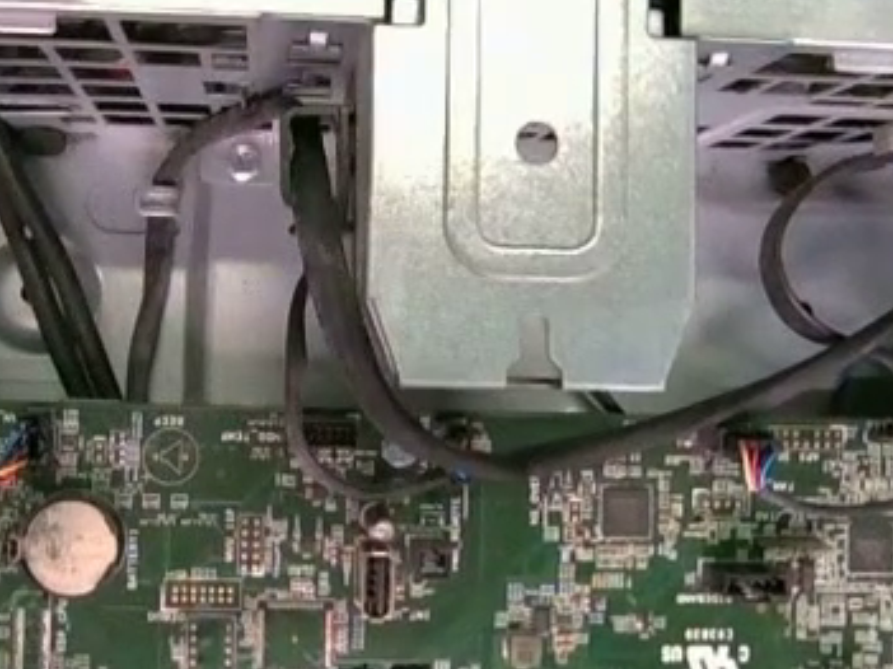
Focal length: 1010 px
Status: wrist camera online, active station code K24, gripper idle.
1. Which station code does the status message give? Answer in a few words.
Station code K24
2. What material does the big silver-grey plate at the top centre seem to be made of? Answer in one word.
Metal
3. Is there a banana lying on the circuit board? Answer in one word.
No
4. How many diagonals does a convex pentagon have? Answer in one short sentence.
A convex pentagon has five diagonals.
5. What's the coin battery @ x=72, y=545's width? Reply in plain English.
The estimated width of the coin battery @ x=72, y=545 is 2.1 centimetres.
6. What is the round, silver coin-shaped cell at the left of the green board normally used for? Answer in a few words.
Powering the clock and settings memory
